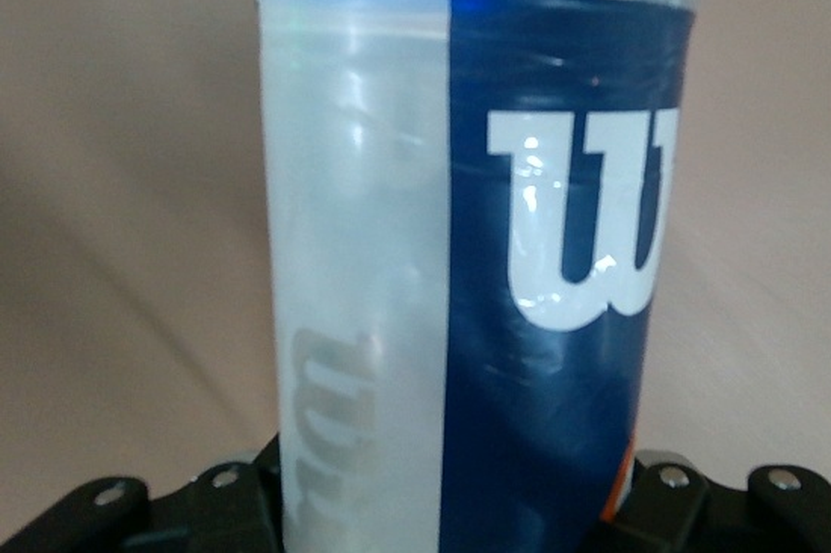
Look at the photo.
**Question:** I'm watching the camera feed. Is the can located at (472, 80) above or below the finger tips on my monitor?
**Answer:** Above.

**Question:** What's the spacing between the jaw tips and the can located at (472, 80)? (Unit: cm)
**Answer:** 10.8 centimeters.

